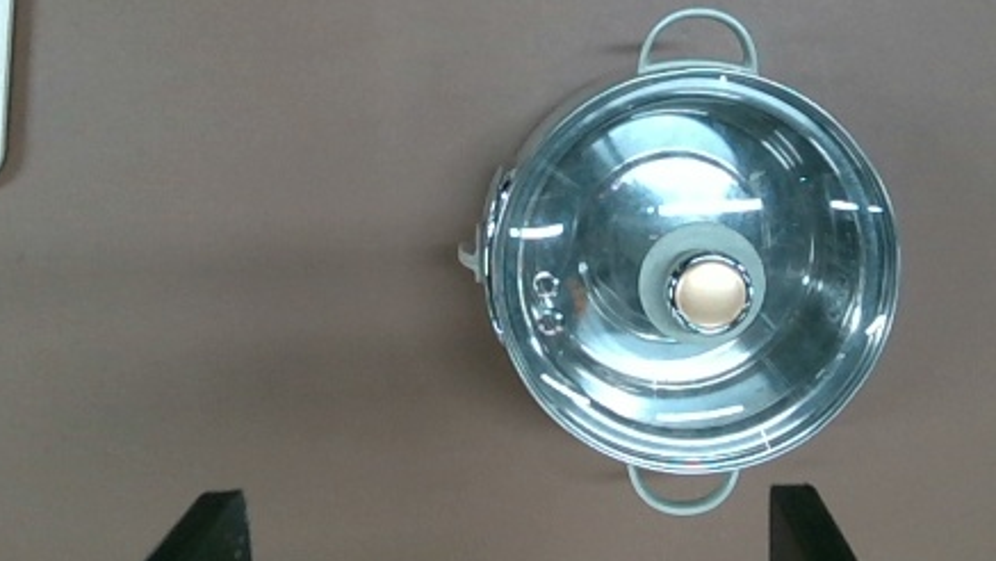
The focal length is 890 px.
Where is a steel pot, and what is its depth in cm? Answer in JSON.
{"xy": [691, 293], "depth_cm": 46.7}
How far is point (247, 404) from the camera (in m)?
0.652
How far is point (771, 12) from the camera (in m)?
0.635
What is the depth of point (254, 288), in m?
0.645
